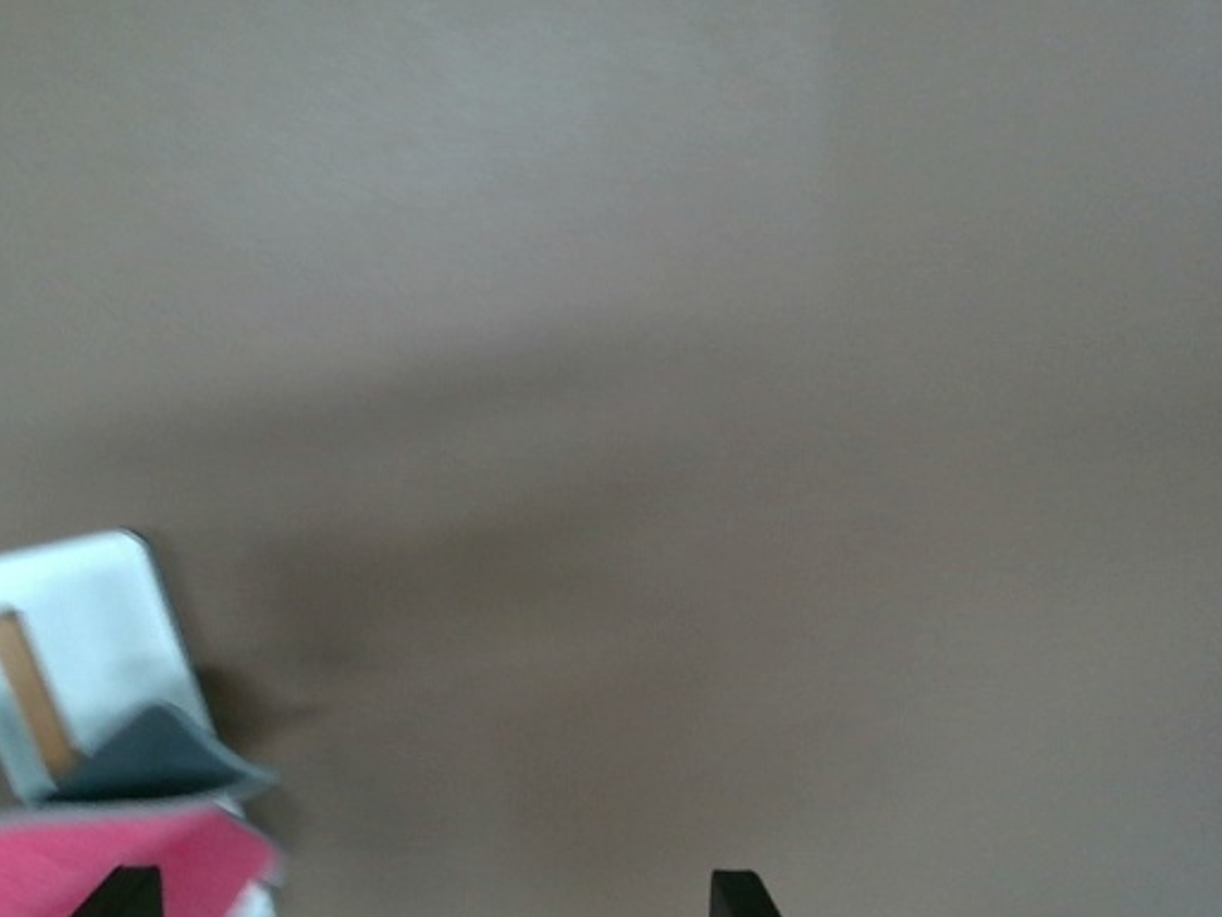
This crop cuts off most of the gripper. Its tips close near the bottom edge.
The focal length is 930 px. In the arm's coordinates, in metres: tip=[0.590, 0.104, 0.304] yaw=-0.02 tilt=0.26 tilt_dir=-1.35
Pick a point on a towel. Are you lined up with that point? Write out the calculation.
Towel: pixel (20, 889)
Spot straight below the gripper: (440, 453)
Error right in the image ≈ -0.168 m
Error up in the image ≈ -0.132 m
Image right, in the arm's axes = (cos(yaw), sin(yaw)) = (cos(-0.02), sin(-0.02)) = (1.000, -0.020)
Image up, in the arm's axes = (-sin(yaw), cos(yaw)) = (0.020, 1.000)
Move = error right × image right + error up × image up = -0.168 × (1.000, -0.020) + (-0.132) × (0.020, 1.000) = (-0.171, -0.129) m
Goal = tip + move = (0.590, 0.104) + (-0.171, -0.129) = (0.419, -0.025) m
Length of the move = √((-0.171)² + (-0.129)²) = 0.214 m
Lined up (within 0.02 m)? 0.214 ≥ 0.02, so no
